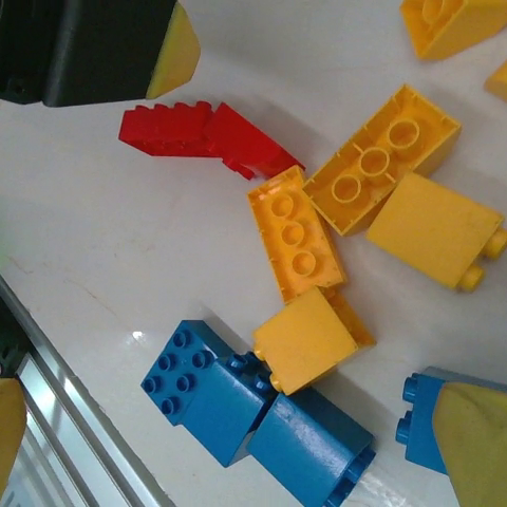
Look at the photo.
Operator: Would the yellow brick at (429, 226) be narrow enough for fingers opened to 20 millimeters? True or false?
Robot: false
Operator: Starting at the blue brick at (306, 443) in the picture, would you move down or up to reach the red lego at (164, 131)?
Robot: up
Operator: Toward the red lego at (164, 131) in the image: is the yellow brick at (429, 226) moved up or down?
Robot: up
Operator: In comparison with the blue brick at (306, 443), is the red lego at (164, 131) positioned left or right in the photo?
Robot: left
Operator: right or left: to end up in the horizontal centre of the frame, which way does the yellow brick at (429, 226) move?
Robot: left
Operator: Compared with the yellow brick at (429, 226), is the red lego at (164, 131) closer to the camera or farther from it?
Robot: farther
